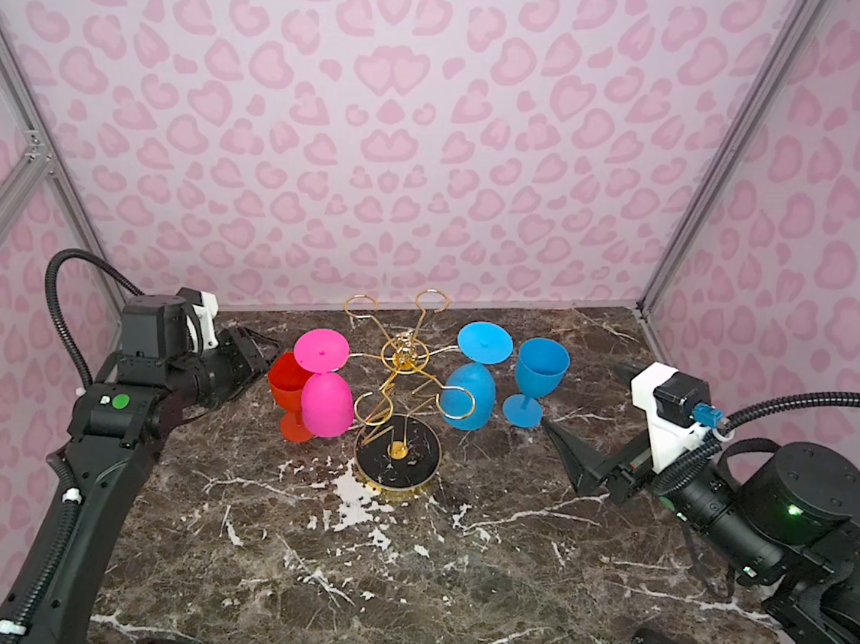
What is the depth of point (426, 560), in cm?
87.4
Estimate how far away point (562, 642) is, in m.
0.80
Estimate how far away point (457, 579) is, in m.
0.86
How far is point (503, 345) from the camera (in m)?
0.76
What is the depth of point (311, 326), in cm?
120.3
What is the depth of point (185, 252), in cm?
114.7
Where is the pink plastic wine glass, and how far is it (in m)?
(327, 412), 0.866 m
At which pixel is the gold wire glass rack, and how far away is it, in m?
(396, 449), 0.974 m
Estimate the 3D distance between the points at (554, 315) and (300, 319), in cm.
56.4
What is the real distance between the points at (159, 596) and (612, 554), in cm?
71.6
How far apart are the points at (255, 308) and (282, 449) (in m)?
0.38
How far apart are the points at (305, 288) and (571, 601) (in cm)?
79.4
